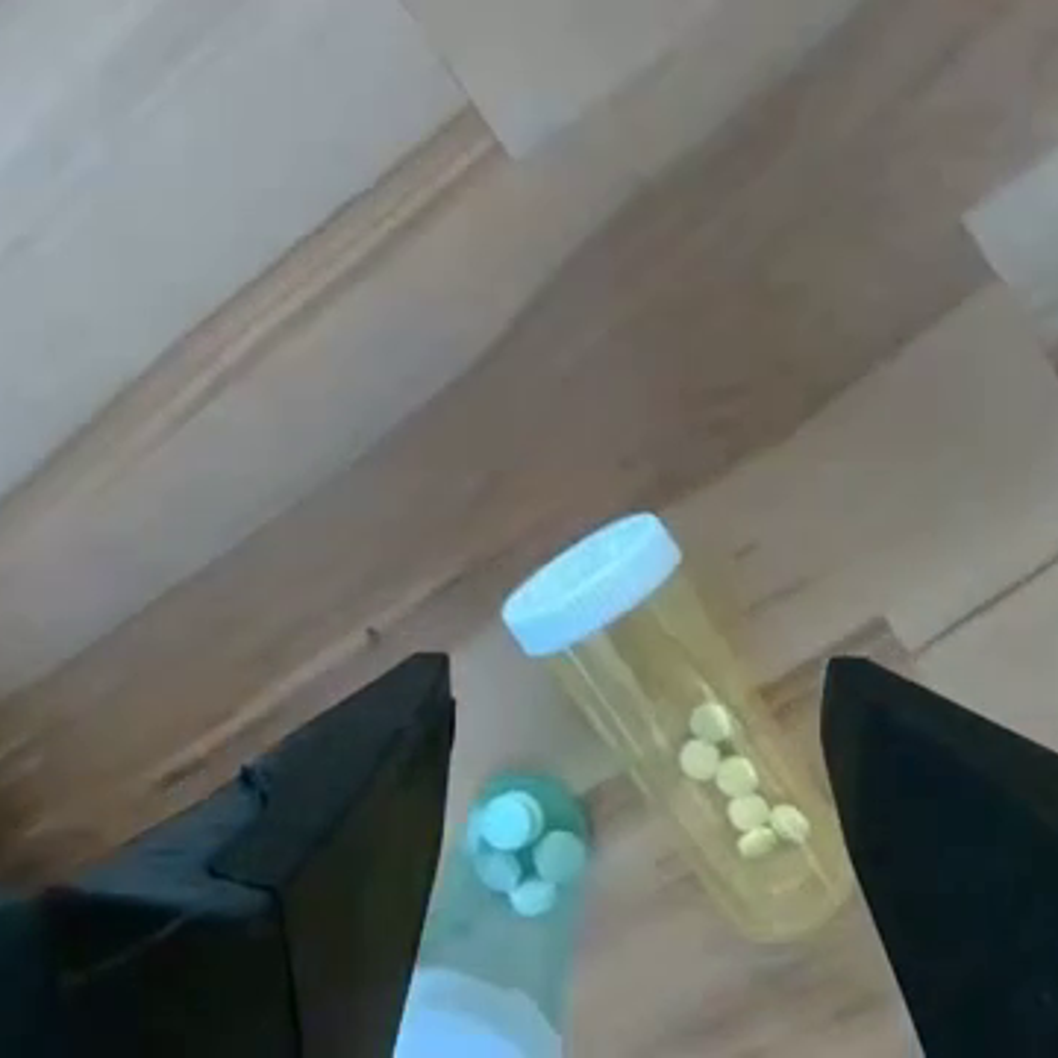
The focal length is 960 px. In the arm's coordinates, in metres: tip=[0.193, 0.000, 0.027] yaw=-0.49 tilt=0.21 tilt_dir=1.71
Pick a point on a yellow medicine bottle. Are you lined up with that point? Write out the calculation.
Yellow medicine bottle: pixel (695, 747)
Where the gripper would land: (665, 618)
Offset right in the picture ≈ 0.005 m
Offset up in the picture ≈ -0.022 m
Picture right, in the arm's axes = (cos(yaw), sin(yaw)) = (cos(-0.49), sin(-0.49)) = (0.882, -0.471)
Picture up, in the arm's axes = (-sin(yaw), cos(yaw)) = (0.471, 0.882)
Move = offset right × picture right + offset up × picture up = 0.005 × (0.882, -0.471) + (-0.022) × (0.471, 0.882) = (-0.006, -0.022) m
Goal = tip + move = (0.193, 0.000) + (-0.006, -0.022) = (0.187, -0.022) m
Distance to move = √((-0.006)² + (-0.022)²) = 0.023 m
Lined up (within 0.02 m)? 0.023 ≥ 0.02, so no
